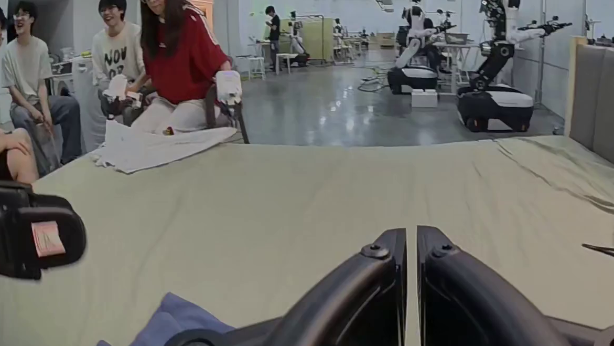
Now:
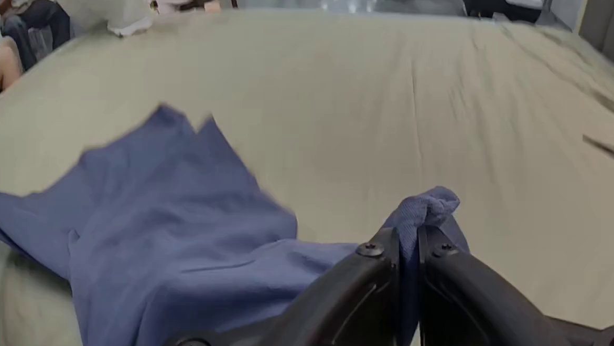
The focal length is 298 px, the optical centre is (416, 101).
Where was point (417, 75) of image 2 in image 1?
[431, 211]
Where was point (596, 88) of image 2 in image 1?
[590, 191]
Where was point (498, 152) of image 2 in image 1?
[510, 273]
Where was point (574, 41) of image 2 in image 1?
[566, 146]
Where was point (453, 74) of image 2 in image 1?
[462, 205]
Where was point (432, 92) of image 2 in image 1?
[446, 226]
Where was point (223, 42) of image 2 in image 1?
[247, 183]
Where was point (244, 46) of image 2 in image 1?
[269, 190]
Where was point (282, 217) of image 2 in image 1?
out of view
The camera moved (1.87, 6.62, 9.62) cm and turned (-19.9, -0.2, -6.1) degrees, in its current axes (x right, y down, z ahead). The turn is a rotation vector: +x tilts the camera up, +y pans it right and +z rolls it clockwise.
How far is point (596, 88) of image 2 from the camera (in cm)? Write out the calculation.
In image 1: (590, 191)
Lens distortion: too large to triangulate
Depth ~ 59.1 cm
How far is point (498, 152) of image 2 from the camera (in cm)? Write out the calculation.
In image 1: (510, 273)
Lens distortion: too large to triangulate
Depth ~ 40.1 cm
